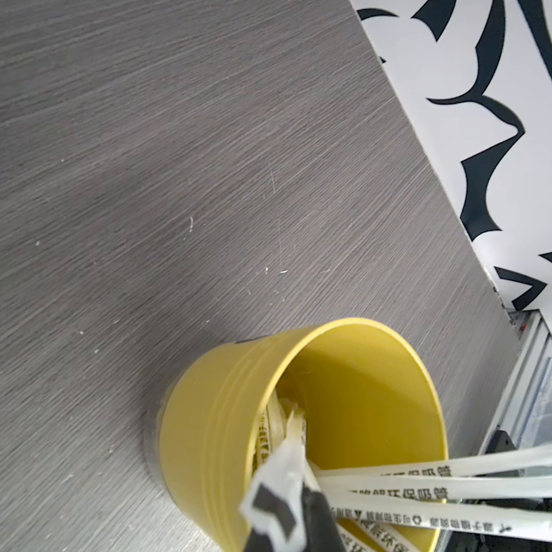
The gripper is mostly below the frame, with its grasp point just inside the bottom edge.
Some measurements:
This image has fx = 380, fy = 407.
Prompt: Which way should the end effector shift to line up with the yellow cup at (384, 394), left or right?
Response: Right.

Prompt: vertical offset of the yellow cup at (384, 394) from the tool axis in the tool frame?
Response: 52mm down.

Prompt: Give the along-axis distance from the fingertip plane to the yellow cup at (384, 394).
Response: Approximately 105mm.

